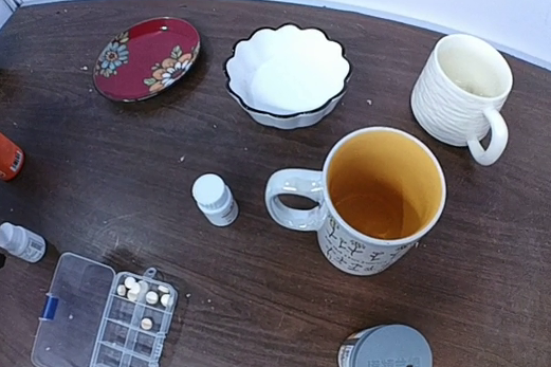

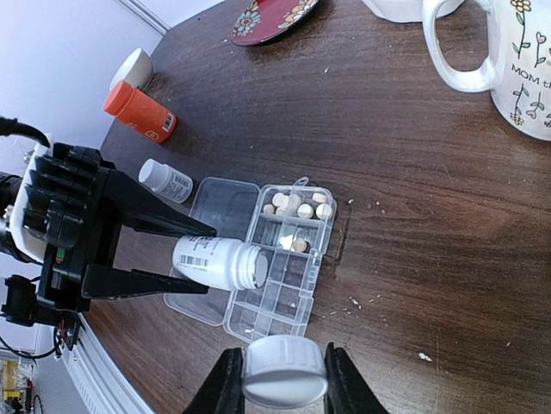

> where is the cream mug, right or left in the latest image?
Right.
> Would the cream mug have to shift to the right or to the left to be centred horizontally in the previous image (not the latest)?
Left.
